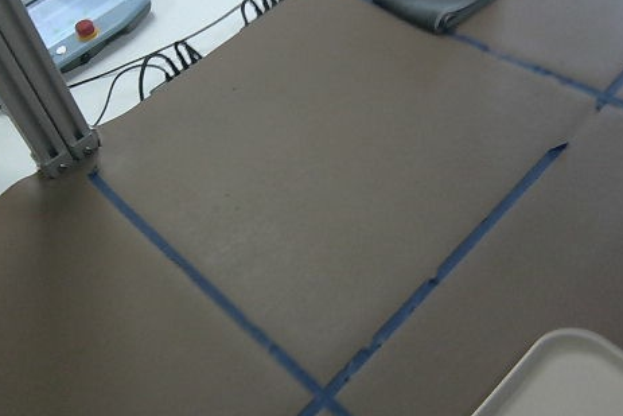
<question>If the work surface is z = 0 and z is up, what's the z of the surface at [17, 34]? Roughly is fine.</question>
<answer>Around 16cm</answer>
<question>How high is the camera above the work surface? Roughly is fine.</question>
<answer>Around 42cm</answer>
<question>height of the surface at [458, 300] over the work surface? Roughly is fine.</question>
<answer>Around 0cm</answer>
